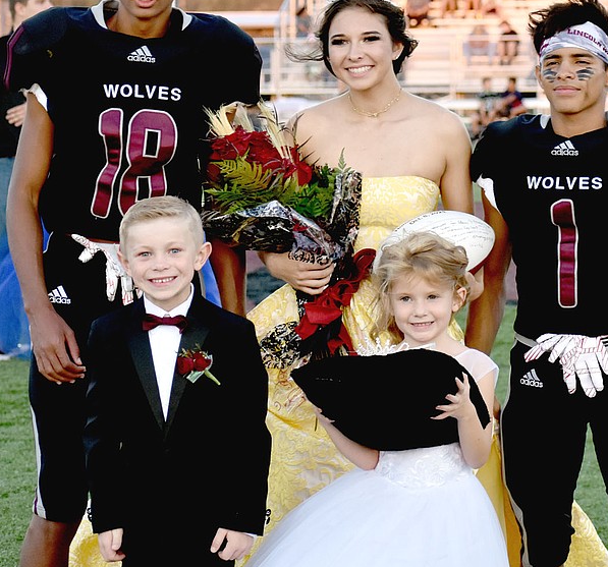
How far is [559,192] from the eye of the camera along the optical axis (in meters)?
3.30

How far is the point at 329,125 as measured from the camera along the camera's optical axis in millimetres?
3902

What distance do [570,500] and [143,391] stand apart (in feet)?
4.02

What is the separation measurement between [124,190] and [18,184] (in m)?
0.30

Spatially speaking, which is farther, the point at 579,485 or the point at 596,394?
the point at 579,485

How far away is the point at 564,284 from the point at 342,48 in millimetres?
1045

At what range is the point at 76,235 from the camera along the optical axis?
138 inches

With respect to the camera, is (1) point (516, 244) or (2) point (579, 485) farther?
(2) point (579, 485)

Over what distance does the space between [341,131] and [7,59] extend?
106 centimetres

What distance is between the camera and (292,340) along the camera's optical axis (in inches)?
148

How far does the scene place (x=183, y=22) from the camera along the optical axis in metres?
3.57

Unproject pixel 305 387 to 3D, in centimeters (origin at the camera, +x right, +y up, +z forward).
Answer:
(0, -27, 316)

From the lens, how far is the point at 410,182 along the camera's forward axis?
3740 mm

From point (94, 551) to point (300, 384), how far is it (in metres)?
1.10

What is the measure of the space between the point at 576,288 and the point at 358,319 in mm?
736

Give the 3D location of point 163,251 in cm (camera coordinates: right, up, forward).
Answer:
(-36, 8, 309)

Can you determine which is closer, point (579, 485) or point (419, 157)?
point (419, 157)

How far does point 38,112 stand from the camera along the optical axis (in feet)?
11.3

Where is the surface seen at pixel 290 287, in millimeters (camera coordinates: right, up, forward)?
(-42, -13, 3833)

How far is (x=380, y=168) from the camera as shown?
3.81 meters

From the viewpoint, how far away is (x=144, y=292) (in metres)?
3.16

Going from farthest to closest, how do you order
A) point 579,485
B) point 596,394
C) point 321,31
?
point 579,485
point 321,31
point 596,394

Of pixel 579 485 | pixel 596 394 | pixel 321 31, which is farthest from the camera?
pixel 579 485
